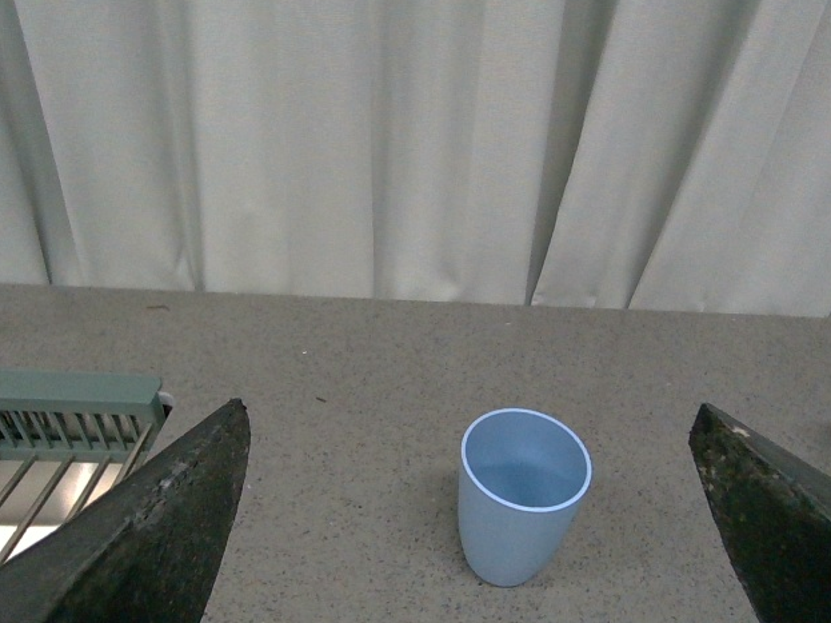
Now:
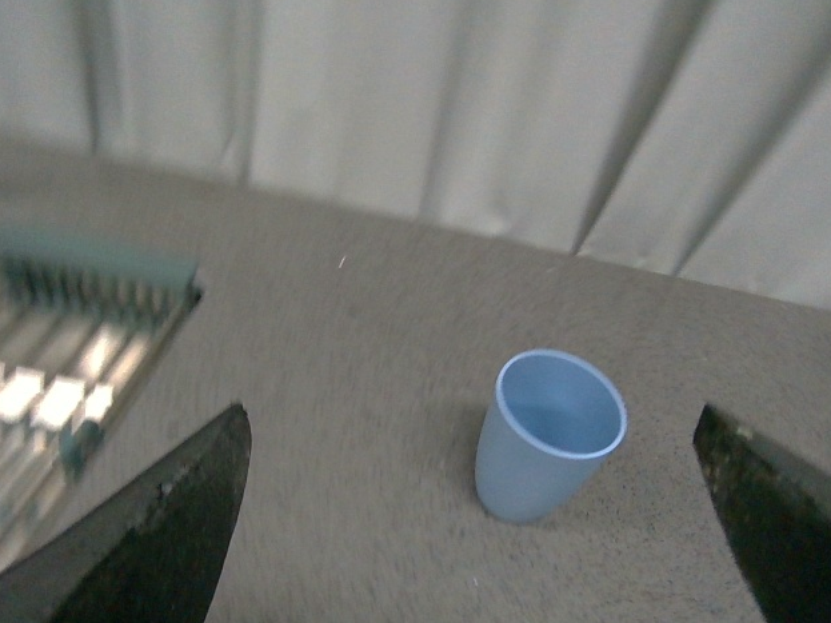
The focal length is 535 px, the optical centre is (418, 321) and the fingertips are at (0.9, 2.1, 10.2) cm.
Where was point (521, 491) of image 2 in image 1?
[508, 554]
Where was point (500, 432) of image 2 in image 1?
[475, 498]
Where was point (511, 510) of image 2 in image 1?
[503, 574]
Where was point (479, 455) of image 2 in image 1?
[461, 524]
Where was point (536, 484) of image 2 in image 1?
[521, 544]
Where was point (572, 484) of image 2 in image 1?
[556, 537]
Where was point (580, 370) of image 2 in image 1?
[541, 420]
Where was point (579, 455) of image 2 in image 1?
[554, 506]
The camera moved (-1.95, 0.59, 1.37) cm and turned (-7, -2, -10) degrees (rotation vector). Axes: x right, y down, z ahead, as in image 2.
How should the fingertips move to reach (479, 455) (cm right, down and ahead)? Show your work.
Match in image 1: (461, 524)
Lens distortion: small
Corrected for the turn = (461, 524) rotated by (7, 2, 10) degrees = (449, 459)
Shift in x = 449 - 479 = -30 px
Pixels from centre = 449 - 418 = 31 px
Depth = (focal length × move right - pixels from centre × move ahead) / shift = (535 × (-1.95) - 31 × 1.37) / (-30) = (-1043.25 - 42.47) / (-30) = -1085.72 / (-30) = 36.2 cm
Right of the camera = (x - centre x) × depth / focal length = (479 - 418) × 36.2 / 535 = 4.1 cm
Down from the camera = (y - centre y) × depth / focal length = (455 - 321) × 36.2 / 535 = 9.1 cm
Offset = (right, down, depth) - fingertips = (4.1, 9.1, 36.2) - (0.9, 2.1, 10.2) = (3.2, 7.0, 26.0) cm
Is that point where the fingertips would close? no
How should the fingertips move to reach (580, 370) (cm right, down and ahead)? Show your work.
Match in image 1: (541, 420)
Lens distortion: small
Corrected for the turn = (541, 420) rotated by (7, 2, 10) degrees = (545, 376)
Shift in x = 545 - 580 = -35 px
Pixels from centre = 545 - 418 = 127 px
Depth = (focal length × move right - pixels from centre × move ahead) / shift = (535 × (-1.95) - 127 × 1.37) / (-35) = (-1043.25 - 173.99) / (-35) = -1217.24 / (-35) = 34.8 cm
Right of the camera = (x - centre x) × depth / focal length = (580 - 418) × 34.8 / 535 = 10.5 cm
Down from the camera = (y - centre y) × depth / focal length = (370 - 321) × 34.8 / 535 = 3.2 cm
Offset = (right, down, depth) - fingertips = (10.5, 3.2, 34.8) - (0.9, 2.1, 10.2) = (9.6, 1.1, 24.6) cm
Is that point where the fingertips would close? no
